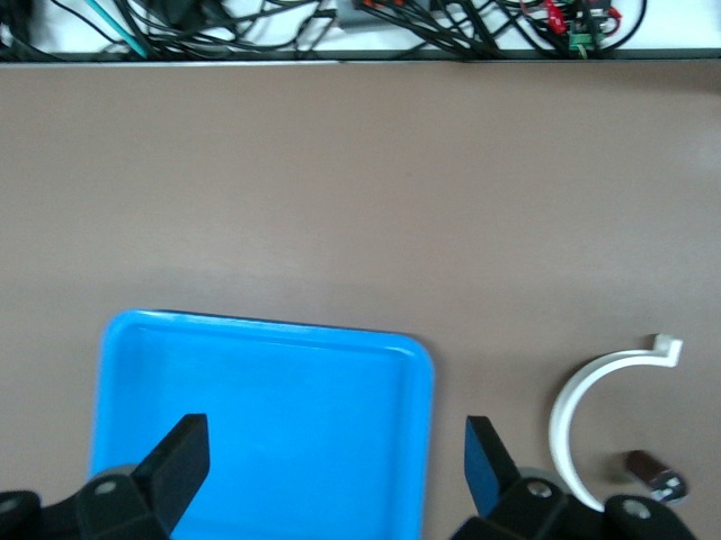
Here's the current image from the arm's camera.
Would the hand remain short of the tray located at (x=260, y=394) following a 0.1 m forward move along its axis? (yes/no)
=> yes
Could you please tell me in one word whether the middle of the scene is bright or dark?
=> Bright
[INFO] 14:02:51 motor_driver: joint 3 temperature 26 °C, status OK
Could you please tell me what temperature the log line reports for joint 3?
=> The log line reports a temperature of 26 °C for joint 3.
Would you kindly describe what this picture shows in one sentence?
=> A blue tray, a white curved piece and a small dark cylinder lie on a brownish surface, with black gripper fingers at the bottom edge and a tangle of cables along the top.
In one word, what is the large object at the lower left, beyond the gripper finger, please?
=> Tray
